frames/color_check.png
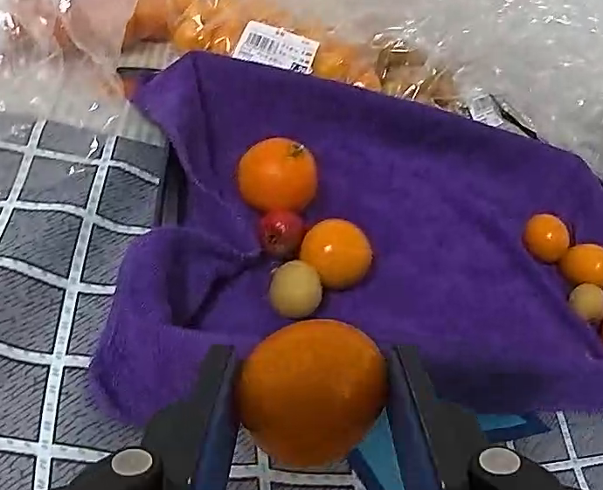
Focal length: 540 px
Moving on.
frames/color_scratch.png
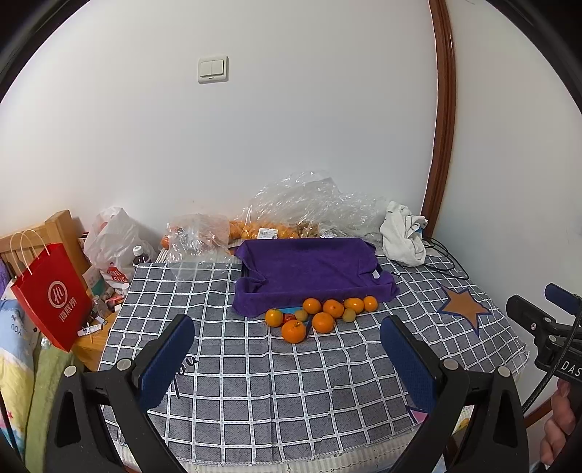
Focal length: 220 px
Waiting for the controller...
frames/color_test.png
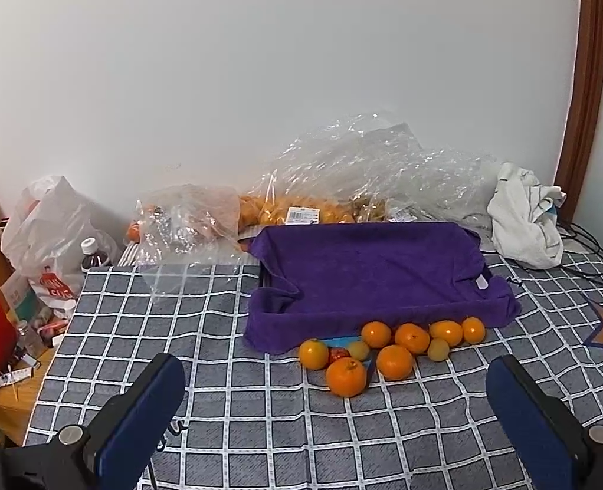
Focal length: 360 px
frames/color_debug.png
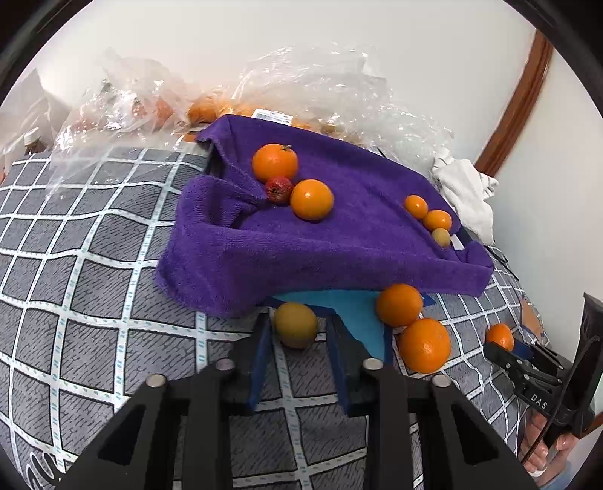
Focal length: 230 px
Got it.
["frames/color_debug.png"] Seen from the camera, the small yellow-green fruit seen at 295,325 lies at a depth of 111 mm.
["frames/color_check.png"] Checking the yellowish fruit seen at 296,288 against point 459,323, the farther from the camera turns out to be point 459,323.
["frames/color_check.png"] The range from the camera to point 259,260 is 262 mm.
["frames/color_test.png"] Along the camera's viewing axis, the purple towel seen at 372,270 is 540 mm out.
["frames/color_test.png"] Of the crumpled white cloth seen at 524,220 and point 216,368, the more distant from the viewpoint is the crumpled white cloth seen at 524,220.
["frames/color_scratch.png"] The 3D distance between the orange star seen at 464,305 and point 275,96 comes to 773 mm.
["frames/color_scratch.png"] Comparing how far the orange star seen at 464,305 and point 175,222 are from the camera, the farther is point 175,222.
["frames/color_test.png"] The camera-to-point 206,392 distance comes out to 364 mm.
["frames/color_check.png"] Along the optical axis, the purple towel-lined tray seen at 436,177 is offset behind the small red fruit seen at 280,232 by 107 mm.
